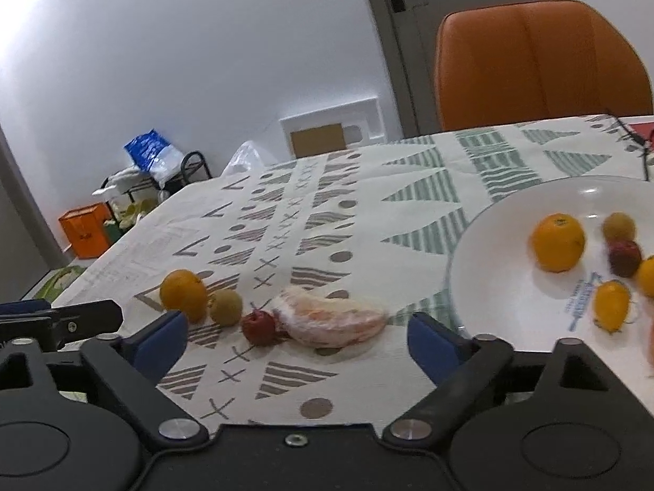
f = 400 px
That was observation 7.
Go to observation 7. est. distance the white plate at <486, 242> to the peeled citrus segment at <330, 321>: 11.0 centimetres
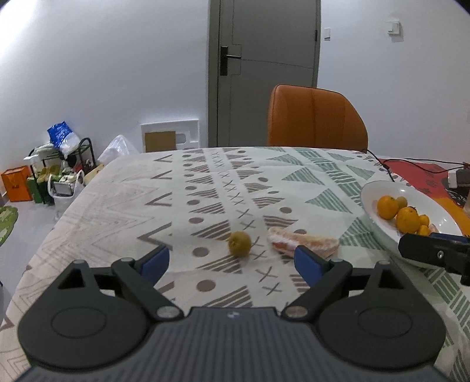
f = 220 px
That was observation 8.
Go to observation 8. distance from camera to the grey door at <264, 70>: 143.3 centimetres
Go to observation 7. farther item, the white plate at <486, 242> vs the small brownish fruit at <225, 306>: the small brownish fruit
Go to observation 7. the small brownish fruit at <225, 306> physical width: 2.6 centimetres
